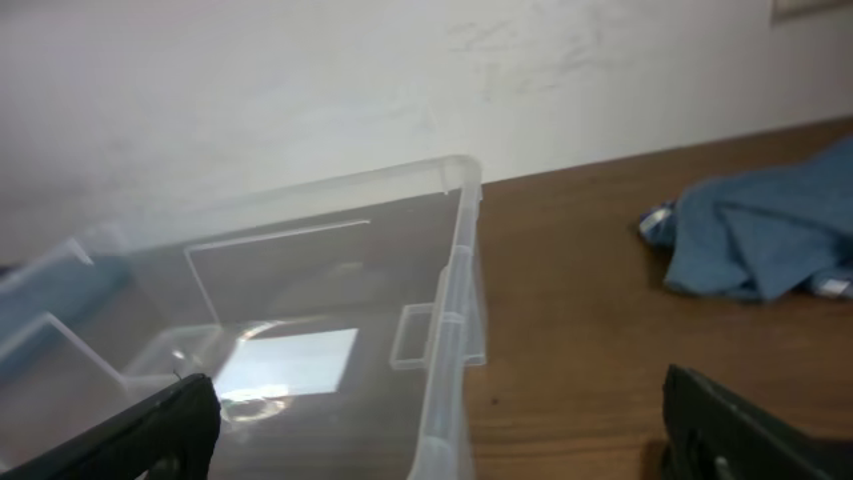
[INFO] the container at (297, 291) offset left or right of the gripper: 0.125m left.
[INFO] the cloth at (756, 227) offset left or right of the gripper: 0.252m right.
[INFO] the cloth at (756, 227) forward offset from the jaw tips along the gripper's pointing direction: 0.230m.
[INFO] distance from camera to the container: 0.426m.
